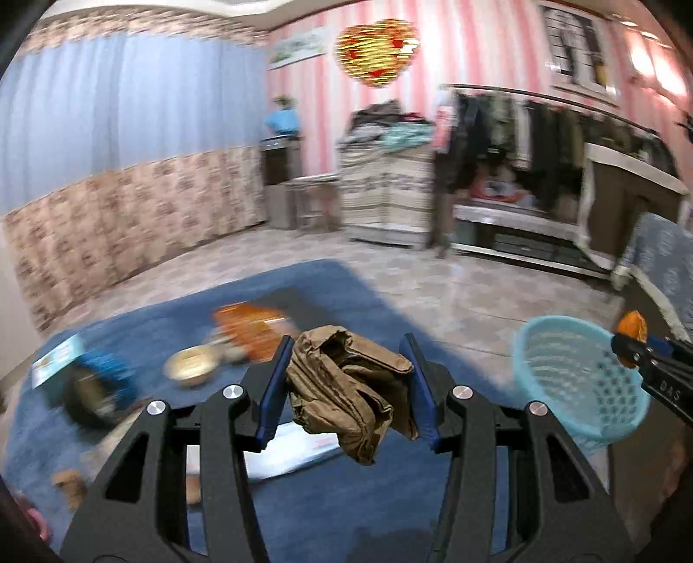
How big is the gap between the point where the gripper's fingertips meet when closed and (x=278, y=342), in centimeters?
20.2

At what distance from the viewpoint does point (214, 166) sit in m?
2.355

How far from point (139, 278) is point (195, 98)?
1800 millimetres

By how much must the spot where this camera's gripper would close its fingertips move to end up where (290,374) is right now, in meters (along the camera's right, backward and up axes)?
(-0.021, 0.036, -0.002)

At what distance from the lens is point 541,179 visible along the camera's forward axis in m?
1.373

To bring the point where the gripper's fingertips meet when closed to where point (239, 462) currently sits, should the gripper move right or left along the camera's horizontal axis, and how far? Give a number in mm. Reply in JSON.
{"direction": "left", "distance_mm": 26}

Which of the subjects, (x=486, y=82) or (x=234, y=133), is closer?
(x=486, y=82)

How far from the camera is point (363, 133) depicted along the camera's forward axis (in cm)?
187.4

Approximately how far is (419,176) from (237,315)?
6.018 ft

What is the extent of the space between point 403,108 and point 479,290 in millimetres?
1765

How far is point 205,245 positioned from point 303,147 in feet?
4.954

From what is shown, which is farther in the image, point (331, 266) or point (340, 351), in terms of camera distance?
point (331, 266)

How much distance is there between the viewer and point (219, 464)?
0.045 metres

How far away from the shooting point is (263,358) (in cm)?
30.3

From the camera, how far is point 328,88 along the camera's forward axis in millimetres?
2304

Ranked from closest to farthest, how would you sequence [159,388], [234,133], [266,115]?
[159,388], [234,133], [266,115]

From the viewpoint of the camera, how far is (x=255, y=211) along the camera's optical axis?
2.929m

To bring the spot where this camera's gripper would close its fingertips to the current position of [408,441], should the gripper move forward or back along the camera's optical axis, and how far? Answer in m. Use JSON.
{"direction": "forward", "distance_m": 0.077}

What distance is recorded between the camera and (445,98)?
156.7cm

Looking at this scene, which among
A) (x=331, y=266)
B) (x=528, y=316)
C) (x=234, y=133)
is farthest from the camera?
(x=234, y=133)

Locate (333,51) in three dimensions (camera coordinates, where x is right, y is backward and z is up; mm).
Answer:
(-140, -2079, 2357)

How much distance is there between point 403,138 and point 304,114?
1.438m

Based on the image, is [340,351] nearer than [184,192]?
Yes

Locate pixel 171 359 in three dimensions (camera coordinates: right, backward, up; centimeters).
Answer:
(-24.6, -30.5, -11.8)

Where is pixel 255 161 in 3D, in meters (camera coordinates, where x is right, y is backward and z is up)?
(-1.043, -2.742, 1.305)

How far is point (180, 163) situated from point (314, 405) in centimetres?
273.7

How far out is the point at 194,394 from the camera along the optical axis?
0.256 m
